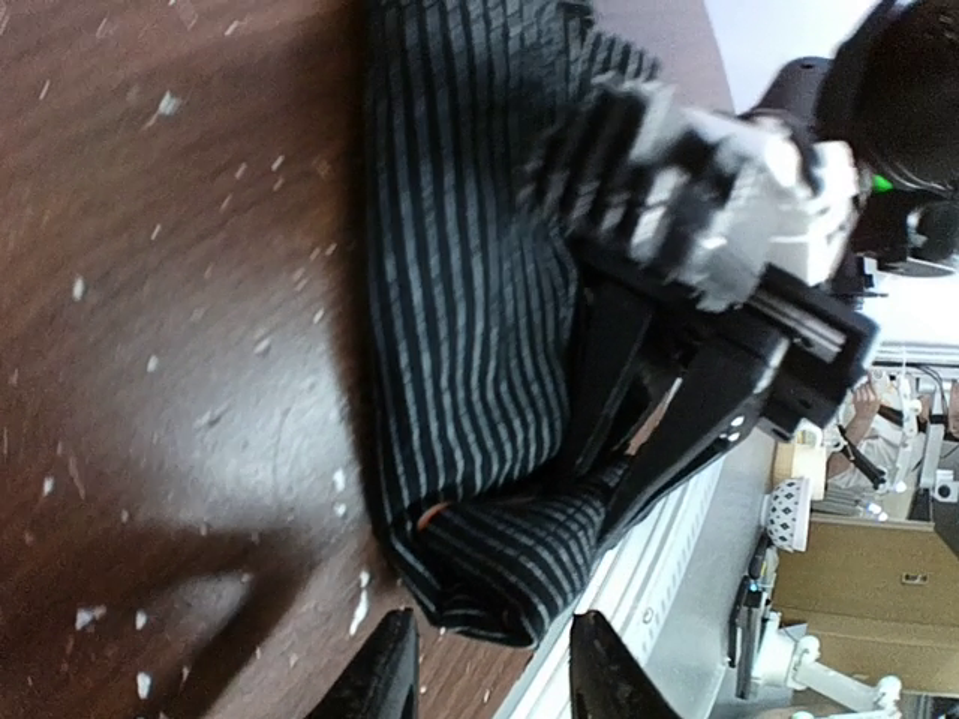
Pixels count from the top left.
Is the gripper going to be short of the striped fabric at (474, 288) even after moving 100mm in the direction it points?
No
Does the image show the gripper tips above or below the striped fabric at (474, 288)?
Below
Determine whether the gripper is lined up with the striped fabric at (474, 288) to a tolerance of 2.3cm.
No
